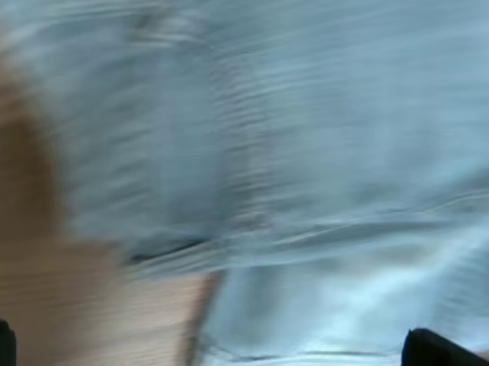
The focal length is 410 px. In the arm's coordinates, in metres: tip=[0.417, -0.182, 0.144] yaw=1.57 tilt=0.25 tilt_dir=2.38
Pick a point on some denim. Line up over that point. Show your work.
Denim: at (325, 131)
Going straight down, the gripper lands at: (166, 187)
Offset right in the picture: about 0.095 m
Offset up in the picture: about 0.031 m
Picture right, in the arm's axes = (cos(yaw), sin(yaw)) = (cos(1.57), sin(1.57)) = (0.001, 1.000)
Picture up, in the arm's axes = (-sin(yaw), cos(yaw)) = (-1.000, 0.001)
Move = offset right * picture right + offset up * picture up = 0.095 * (0.001, 1.000) + 0.031 * (-1.000, 0.001) = (-0.031, 0.095) m
Goal = tip + move = (0.417, -0.182) + (-0.031, 0.095) = (0.386, -0.087) m
Length of the move = sqrt((-0.031)^2 + 0.095^2) = 0.100 m
Lined up before moving (within 0.02 m)? 0.100 >= 0.02, so no
